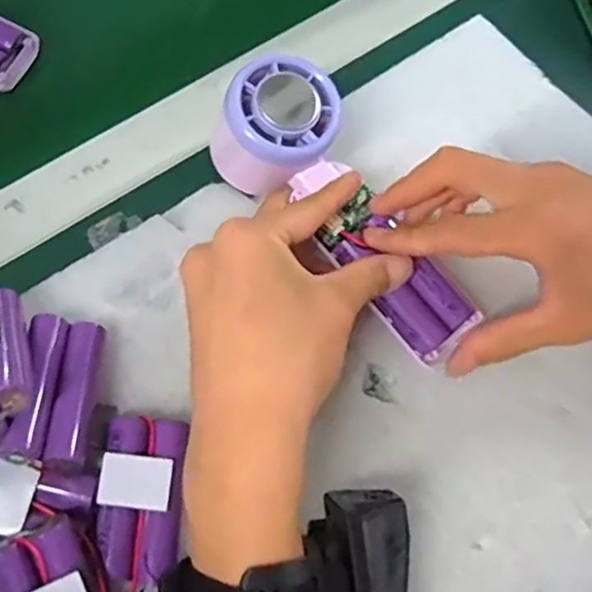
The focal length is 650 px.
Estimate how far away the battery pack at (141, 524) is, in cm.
28.4
